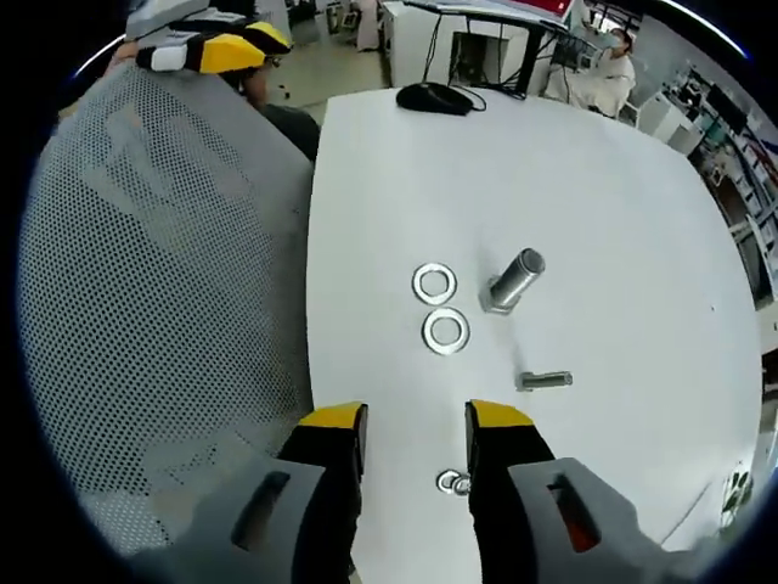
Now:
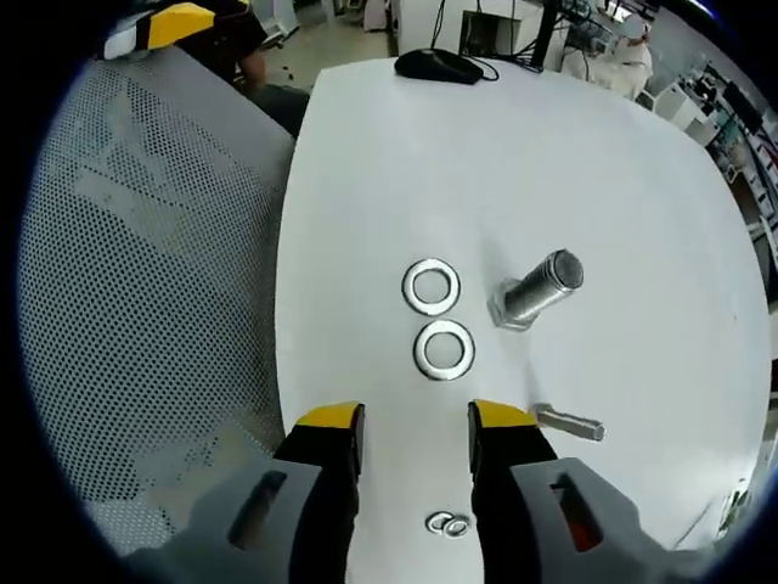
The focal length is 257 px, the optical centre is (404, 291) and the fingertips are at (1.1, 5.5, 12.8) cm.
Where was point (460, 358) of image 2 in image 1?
[458, 336]
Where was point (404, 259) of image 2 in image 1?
[411, 262]
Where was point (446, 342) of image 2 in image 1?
[447, 325]
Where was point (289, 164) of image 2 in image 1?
[311, 186]
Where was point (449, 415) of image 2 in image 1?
[450, 389]
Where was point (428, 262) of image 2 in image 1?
[431, 265]
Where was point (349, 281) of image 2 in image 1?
[369, 280]
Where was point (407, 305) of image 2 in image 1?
[416, 297]
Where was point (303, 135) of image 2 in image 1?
[319, 160]
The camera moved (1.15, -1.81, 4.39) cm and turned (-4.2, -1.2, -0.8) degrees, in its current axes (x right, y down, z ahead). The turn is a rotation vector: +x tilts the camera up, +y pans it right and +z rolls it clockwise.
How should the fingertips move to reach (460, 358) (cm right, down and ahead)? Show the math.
In image 1: (458, 336)
Lens distortion: small
Without the rotation = (458, 336) rotated by (4.2, 1.2, 0.8) degrees = (463, 318)
Disparity in y = 318 − 358 = -40 px
Pixels from centre = 318 − 291 = 27 px
Depth = (focal length × move down − pixels from centre × move ahead) / disparity = (257 × (-1.81) − 27 × 4.39) / (-40) = (-465.17 − 118.53) / (-40) = -583.7 / (-40) = 14.6 cm
Right of the camera ≈ 3.3 cm
Down from the camera ≈ 3.9 cm
Offset = (right, down, depth) − fingertips = (3.3, 3.9, 14.6) − (1.1, 5.5, 12.8) = (2.2, -1.6, 1.8) cm
Between the fingers? no
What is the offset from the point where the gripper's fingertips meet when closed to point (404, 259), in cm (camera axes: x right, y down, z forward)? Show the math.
In image 1: (411, 262)
Lens distortion: small
Without the rotation = (411, 262) rotated by (4.2, 1.2, 0.8) degrees = (417, 243)
Disparity in y = 243 − 259 = -16 px
Pixels from centre = 243 − 291 = -48 px
Depth = (focal length × move down − pixels from centre × move ahead) / disparity = (257 × (-1.81) − (-48) × 4.39) / (-16) = (-465.17 − (-210.72)) / (-16) = -254.45 / (-16) = 15.9 cm
Right of the camera = (x − centre x) × depth / focal length = (404 − 404) × 15.9 / 257 = 0.0 cm
Down from the camera = (y − centre y) × depth / focal length = (259 − 291) × 15.9 / 257 = -2.0 cm
Offset = (right, down, depth) − fingertips = (0.0, -2.0, 15.9) − (1.1, 5.5, 12.8) = (-1.1, -7.5, 3.1) cm
Between the fingers? no
